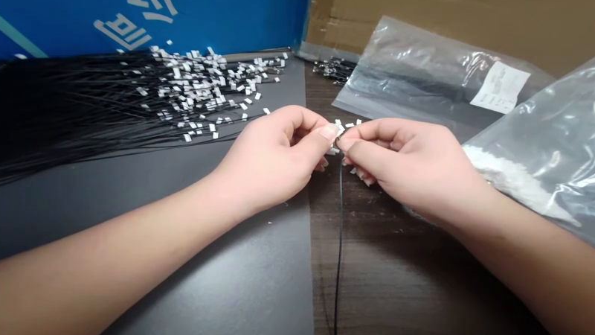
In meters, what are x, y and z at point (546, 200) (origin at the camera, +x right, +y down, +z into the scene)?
(0.263, 0.046, 0.240)

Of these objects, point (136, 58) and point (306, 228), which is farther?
point (136, 58)

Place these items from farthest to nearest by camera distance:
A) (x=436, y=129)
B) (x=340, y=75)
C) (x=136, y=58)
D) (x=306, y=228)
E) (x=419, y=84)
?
1. (x=340, y=75)
2. (x=419, y=84)
3. (x=136, y=58)
4. (x=306, y=228)
5. (x=436, y=129)

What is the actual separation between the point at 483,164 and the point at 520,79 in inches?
6.23

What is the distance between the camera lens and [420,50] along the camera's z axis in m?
0.296

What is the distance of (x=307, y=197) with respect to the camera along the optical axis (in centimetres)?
23.8

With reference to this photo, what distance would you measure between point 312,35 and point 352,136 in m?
0.226

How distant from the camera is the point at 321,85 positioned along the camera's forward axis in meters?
0.347

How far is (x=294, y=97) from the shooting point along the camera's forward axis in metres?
0.329

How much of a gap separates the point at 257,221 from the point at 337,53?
32.4 centimetres

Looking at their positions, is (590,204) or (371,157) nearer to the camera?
(371,157)

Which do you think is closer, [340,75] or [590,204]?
[590,204]

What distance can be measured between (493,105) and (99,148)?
0.451m

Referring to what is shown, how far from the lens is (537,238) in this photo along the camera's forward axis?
144 mm

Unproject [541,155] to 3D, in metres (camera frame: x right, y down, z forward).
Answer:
(0.282, -0.018, 0.269)

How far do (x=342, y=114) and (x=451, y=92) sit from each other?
0.453 feet

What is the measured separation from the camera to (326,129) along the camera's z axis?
0.208 m

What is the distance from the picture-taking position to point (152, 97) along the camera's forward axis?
0.901 ft

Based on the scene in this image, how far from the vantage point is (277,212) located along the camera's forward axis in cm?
22.3

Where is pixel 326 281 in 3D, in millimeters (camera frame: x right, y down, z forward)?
(25, 129, 191)

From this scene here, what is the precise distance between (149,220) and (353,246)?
16.7 cm

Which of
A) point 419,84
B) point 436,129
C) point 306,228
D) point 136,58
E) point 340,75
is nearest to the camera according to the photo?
point 436,129

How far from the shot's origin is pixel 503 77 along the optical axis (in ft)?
0.968
